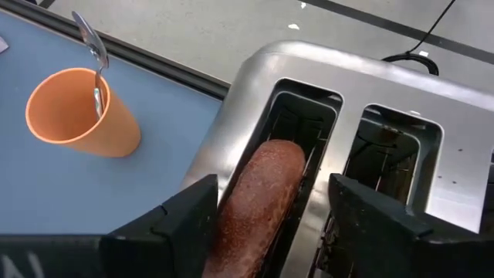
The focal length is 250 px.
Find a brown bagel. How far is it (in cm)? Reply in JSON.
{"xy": [258, 205], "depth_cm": 9.8}
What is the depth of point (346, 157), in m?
0.110
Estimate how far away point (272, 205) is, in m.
0.098
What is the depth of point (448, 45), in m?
1.409
